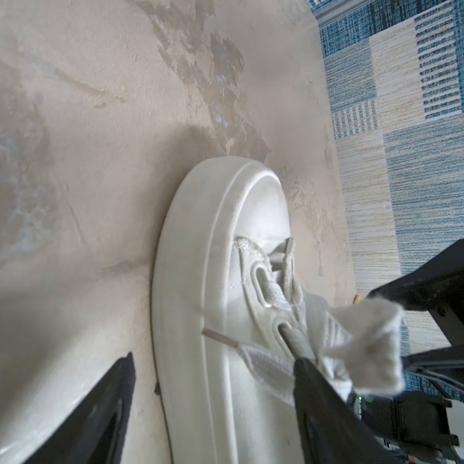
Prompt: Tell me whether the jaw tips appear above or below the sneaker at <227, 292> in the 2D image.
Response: Below.

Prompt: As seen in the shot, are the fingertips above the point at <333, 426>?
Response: Yes.

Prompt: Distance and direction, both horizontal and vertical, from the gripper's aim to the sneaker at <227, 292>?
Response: 0.8 centimetres right; 0.5 centimetres up.

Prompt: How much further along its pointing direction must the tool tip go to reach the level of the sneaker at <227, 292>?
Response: 3.5 centimetres.

